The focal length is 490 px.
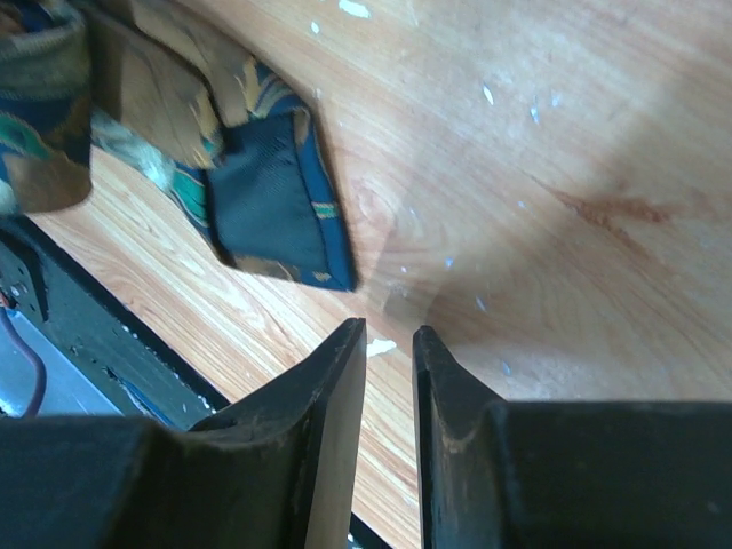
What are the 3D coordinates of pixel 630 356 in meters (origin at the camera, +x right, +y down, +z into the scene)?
(0.063, 0.019, 0.111)

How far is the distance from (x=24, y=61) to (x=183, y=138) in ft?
0.132

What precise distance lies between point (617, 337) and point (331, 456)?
7.0 centimetres

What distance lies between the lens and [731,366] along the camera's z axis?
0.319ft

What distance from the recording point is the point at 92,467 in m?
0.034

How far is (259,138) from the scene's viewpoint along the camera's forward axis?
0.144m

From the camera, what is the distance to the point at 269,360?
21.8cm

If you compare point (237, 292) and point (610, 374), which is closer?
point (610, 374)

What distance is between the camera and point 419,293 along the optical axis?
0.143 metres

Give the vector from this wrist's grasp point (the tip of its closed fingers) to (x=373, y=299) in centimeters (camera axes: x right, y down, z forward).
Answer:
(-0.4, -0.9, 0.8)

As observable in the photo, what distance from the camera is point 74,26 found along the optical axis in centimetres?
13.5

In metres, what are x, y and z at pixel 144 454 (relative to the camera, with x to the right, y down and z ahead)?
(-0.016, 0.013, 0.038)

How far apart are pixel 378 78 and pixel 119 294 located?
0.226 metres

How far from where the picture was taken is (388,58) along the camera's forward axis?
11.3 cm

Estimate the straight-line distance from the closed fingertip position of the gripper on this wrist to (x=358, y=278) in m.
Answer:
0.020

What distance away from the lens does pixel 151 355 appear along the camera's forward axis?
11.99 inches

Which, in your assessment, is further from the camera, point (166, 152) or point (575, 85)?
point (166, 152)

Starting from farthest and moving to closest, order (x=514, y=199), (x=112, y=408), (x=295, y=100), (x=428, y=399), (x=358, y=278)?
1. (x=112, y=408)
2. (x=358, y=278)
3. (x=295, y=100)
4. (x=514, y=199)
5. (x=428, y=399)

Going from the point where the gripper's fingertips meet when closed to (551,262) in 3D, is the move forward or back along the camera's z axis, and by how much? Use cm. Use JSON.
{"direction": "back", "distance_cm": 3.7}

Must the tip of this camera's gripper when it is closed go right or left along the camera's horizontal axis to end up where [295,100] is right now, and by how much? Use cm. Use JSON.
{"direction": "left", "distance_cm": 2.5}

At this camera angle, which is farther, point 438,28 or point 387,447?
point 387,447

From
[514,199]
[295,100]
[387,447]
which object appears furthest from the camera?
[387,447]

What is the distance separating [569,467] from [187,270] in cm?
21.5

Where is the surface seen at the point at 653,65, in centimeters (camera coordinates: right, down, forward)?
(5.1, -3.7, 8.2)

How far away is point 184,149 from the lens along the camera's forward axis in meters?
0.154

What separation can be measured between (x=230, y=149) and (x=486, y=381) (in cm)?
10.4
